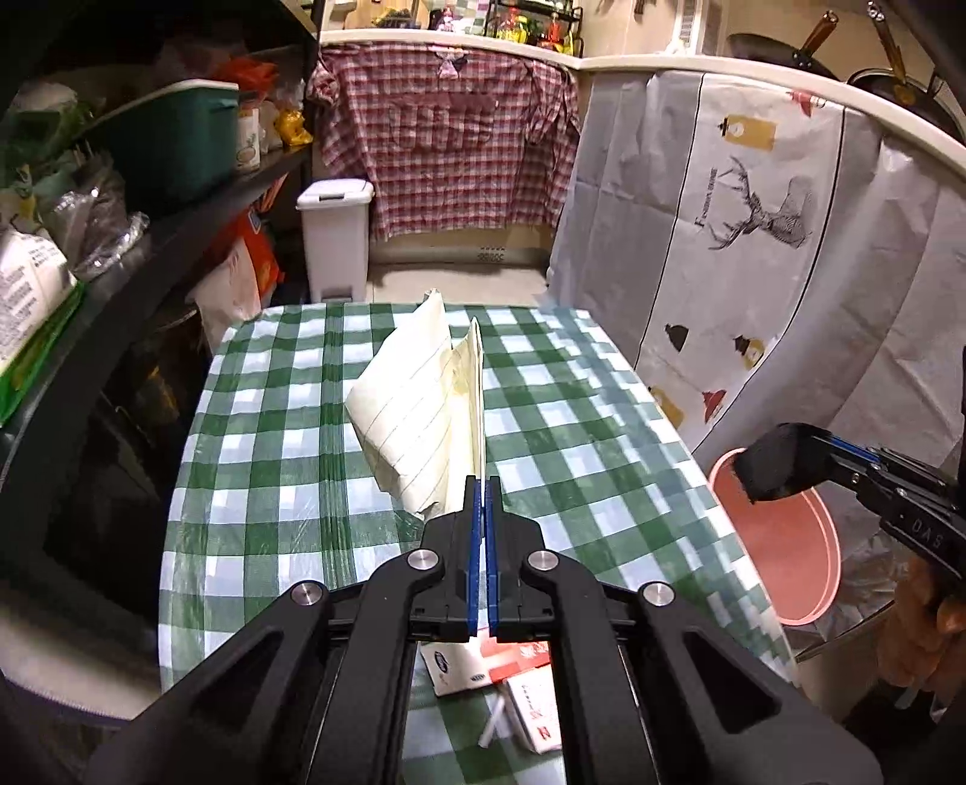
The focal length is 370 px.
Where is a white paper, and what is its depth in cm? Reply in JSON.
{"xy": [414, 407], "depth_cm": 12.8}
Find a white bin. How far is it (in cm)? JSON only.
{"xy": [333, 208], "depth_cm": 79.2}
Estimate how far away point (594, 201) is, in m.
0.931
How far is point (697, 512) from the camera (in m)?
0.284
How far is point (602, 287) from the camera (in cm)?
95.2
